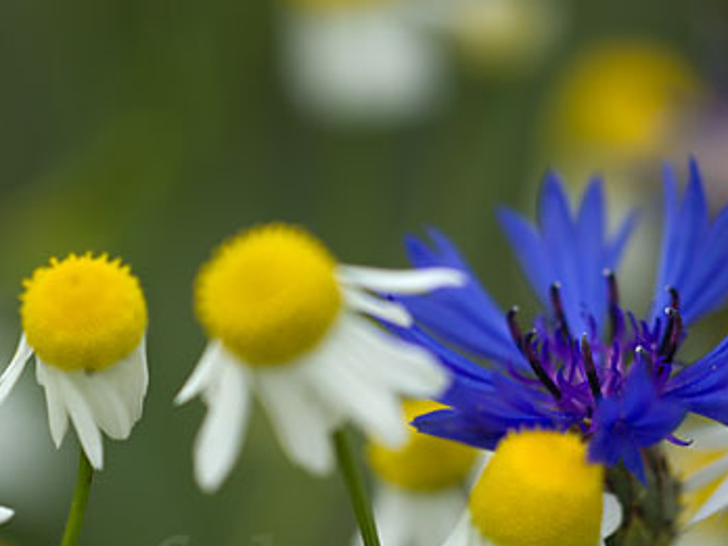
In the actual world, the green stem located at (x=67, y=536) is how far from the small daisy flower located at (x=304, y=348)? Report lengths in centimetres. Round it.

2cm.

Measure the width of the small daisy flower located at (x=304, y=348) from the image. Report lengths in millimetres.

17mm.

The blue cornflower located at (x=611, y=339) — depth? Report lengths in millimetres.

161mm.

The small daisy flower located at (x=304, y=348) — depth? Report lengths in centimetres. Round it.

13cm.

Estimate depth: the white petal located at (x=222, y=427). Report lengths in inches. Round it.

5in.

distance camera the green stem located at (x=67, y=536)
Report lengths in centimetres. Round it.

13cm.

